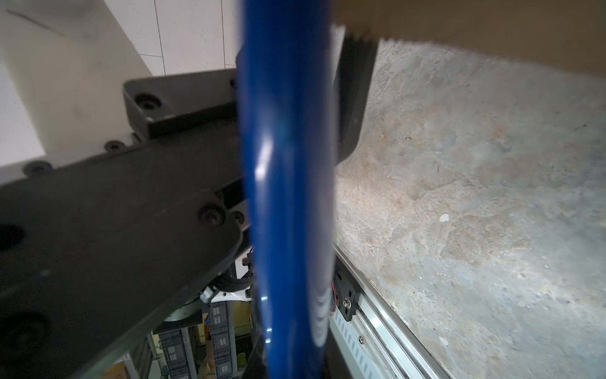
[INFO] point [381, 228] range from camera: 27.3 cm
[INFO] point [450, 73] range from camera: 18.0 cm
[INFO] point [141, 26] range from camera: 44.4 cm
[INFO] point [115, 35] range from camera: 9.0 cm
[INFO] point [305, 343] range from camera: 6.2 cm
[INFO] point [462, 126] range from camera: 17.4 cm
